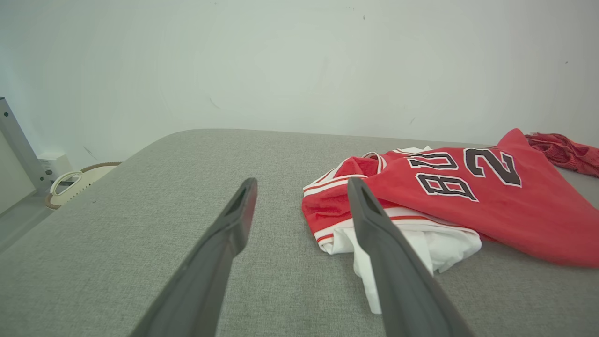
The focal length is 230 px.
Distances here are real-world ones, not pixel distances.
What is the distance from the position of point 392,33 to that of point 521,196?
1.523 feet

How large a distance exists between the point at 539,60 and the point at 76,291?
97.7 centimetres

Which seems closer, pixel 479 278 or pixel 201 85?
pixel 479 278

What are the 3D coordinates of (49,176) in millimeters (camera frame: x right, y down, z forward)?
(-822, 50, 715)

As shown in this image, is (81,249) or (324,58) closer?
(81,249)

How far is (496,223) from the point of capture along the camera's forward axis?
0.698 feet

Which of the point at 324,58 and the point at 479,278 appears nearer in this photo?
the point at 479,278

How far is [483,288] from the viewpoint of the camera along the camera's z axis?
0.630 feet

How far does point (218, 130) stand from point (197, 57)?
25.3cm

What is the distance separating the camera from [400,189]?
22.0 centimetres

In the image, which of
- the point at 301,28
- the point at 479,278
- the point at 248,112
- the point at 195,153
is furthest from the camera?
the point at 248,112

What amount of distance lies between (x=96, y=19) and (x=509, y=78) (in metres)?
1.102

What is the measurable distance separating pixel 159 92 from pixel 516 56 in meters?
0.960

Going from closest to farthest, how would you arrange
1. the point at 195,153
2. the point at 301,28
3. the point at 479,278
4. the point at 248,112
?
1. the point at 479,278
2. the point at 195,153
3. the point at 301,28
4. the point at 248,112

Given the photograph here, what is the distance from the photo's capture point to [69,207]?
28.6 cm

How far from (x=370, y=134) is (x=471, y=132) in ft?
0.948

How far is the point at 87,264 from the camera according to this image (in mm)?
209

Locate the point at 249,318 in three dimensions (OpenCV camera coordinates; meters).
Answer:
(-0.037, 0.122, 0.174)

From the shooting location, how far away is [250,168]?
33.9cm

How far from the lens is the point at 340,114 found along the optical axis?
64.0cm

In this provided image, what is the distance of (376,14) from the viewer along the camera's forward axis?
1.755ft

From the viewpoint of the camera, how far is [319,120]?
65.0 cm

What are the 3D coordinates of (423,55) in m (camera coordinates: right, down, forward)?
(0.318, -0.269, 0.567)
